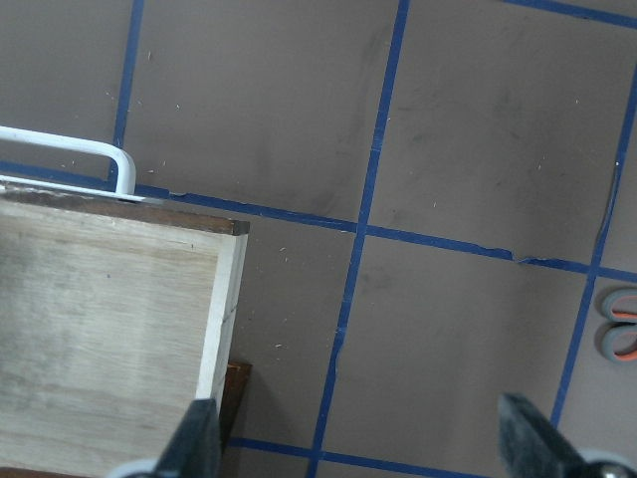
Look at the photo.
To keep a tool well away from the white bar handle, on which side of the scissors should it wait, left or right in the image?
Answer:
right
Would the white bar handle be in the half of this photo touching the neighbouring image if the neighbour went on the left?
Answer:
yes
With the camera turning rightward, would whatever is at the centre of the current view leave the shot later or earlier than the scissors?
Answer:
earlier
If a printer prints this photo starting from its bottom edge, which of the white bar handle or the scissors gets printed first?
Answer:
the scissors
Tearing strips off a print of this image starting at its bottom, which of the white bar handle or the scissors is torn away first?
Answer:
the scissors
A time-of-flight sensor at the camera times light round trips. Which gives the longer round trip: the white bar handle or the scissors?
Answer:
the scissors
